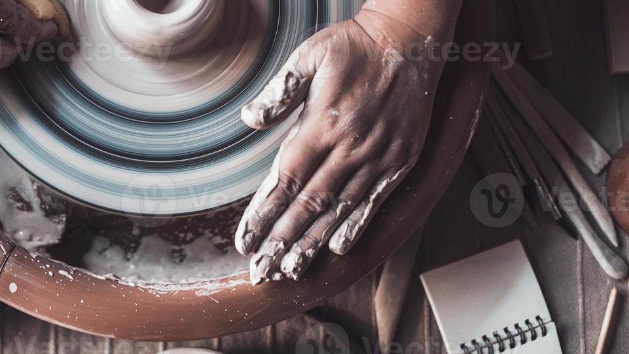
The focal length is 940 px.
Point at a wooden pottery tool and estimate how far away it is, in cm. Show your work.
Pixel: (569, 201)
Edges: (510, 113), (620, 278)
Span in the image = √((620 - 510)² + (278 - 113)²) = 198 px
True span ≈ 15.4 cm
Distance = focal length · true span / span in the image = 940 · 15.4 / 198 = 73.1 cm
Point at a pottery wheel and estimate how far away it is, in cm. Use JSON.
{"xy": [160, 4], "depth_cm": 63.2}
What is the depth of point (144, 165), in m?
0.627
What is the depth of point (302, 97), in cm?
57.3
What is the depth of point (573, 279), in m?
0.732
